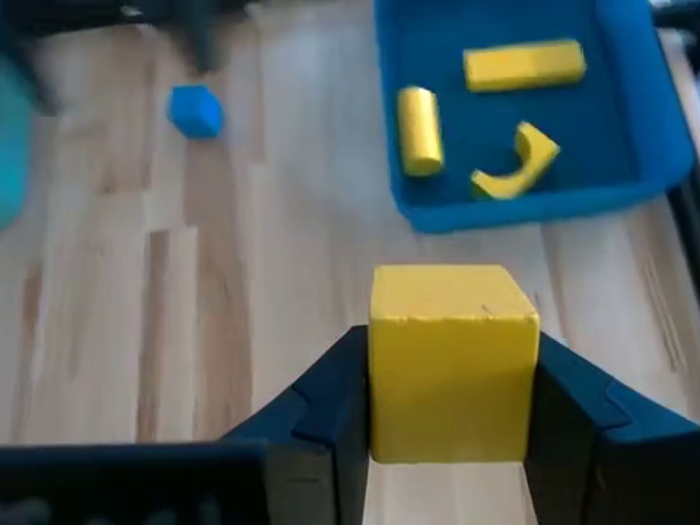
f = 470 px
Question: Sorting the yellow block @ 452,312 and the yellow bar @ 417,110 by pixel row counted from the top, smallest first, which ends up first in the list: the yellow bar or the yellow block @ 452,312?
Answer: The yellow bar.

Question: Judging sizes from this photo as if everything were the same distance away, would you underestimate or overestimate the size of the yellow bar relative to the yellow block @ 452,312?
Answer: Underestimate.

